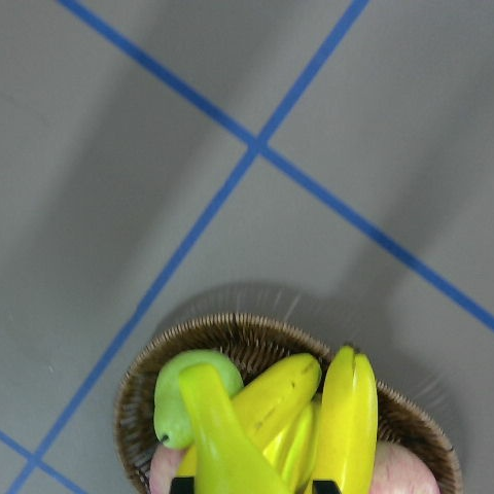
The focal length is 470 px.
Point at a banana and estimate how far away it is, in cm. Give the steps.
Pixel: (348, 411)
Edges: (319, 418), (376, 427)
Size in pixels = sqrt((376 - 319)^2 + (427 - 418)^2) = 58 px
Real size: about 4.0 cm
Distance = focal length * real size / size in pixels = 470 * 4.0 / 58 = 32.4 cm
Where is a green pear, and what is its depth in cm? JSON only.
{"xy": [172, 421], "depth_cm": 36.4}
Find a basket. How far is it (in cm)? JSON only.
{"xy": [256, 342], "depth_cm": 42.0}
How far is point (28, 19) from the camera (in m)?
0.391
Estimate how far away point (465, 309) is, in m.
0.396
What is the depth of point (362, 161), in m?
0.379
